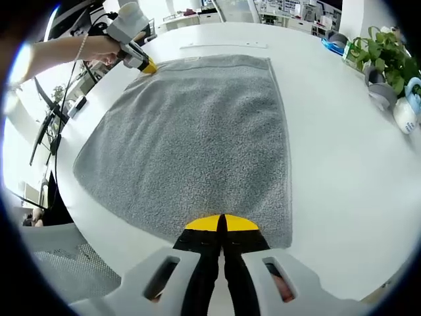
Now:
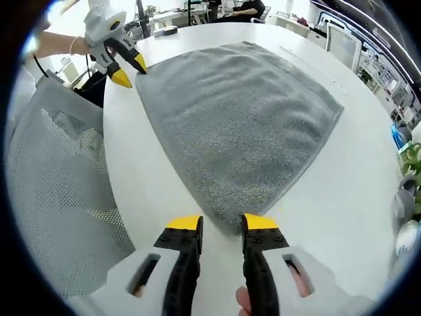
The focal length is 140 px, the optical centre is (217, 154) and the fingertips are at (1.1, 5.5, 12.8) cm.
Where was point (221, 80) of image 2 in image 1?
[147, 126]
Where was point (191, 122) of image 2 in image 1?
[156, 194]
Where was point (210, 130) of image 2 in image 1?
[179, 187]
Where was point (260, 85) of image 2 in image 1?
[185, 100]
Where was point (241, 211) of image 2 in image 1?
[268, 230]
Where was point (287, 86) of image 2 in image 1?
[209, 81]
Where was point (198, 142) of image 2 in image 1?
[180, 208]
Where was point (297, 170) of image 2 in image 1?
[283, 152]
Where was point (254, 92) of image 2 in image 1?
[186, 112]
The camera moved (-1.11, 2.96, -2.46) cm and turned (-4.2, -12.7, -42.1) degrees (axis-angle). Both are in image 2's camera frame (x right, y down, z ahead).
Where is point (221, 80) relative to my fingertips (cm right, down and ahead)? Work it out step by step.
Match in image 1: (147, 126)
Lens distortion: too large to triangulate
Depth ~ 21.6 cm
Right of the camera ~ 0.6 cm
Down from the camera ~ -12.7 cm
From the fingertips = (right, down, depth) - fingertips = (0.6, -12.7, 21.6) - (1.1, 5.5, 12.8) = (-0.5, -18.2, 8.8) cm
Between the fingers? no
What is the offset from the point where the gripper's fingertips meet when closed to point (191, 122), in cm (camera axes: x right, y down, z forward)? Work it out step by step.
Match in image 1: (156, 194)
Lens distortion: small
Corrected for the turn = (156, 194) rotated by (4.2, 12.7, 42.1) degrees = (182, 145)
Parallax in y = 145 - 122 = 23 px
Pixels from centre = 145 - 154 = -9 px
Depth = (focal length * move down - pixels from centre * move ahead) / parallax = (140 * 2.96 - (-9) * (-2.46)) / 23 = (414.4 - 22.14) / 23 = 392.26 / 23 = 17.1 cm
Right of the camera = (x - centre x) * depth / focal length = (191 - 217) * 17.1 / 140 = -3.2 cm
Down from the camera = (y - centre y) * depth / focal length = (122 - 154) * 17.1 / 140 = -3.9 cm
From the fingertips = (right, down, depth) - fingertips = (-3.2, -3.9, 17.1) - (1.1, 5.5, 12.8) = (-4.3, -9.4, 4.3) cm
Between the fingers? no
